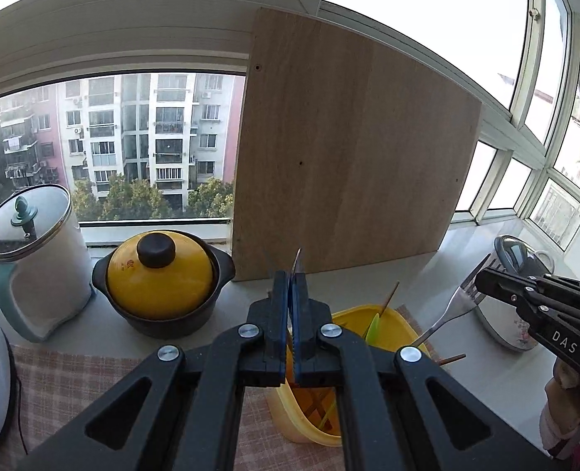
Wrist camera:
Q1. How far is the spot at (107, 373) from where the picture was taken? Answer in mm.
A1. About 234 millimeters

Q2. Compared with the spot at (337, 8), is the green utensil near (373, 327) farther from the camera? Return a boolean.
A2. False

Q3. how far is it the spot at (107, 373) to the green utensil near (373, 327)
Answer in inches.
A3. About 13.0 inches

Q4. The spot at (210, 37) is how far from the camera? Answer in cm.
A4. About 23.6 centimeters

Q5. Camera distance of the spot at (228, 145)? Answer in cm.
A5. About 42.1 centimeters

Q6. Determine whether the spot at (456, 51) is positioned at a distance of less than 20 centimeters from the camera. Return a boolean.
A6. False

